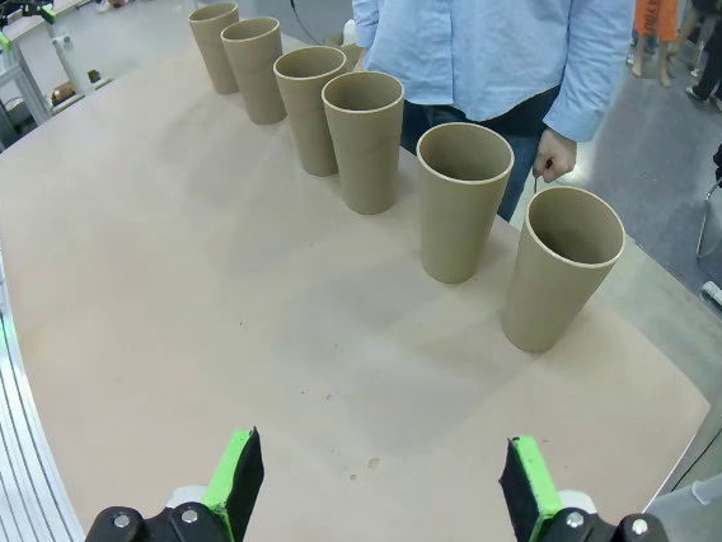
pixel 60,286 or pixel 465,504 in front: pixel 465,504
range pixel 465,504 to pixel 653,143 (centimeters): 232.9
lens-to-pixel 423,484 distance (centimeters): 37.4
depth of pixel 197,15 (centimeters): 67.8
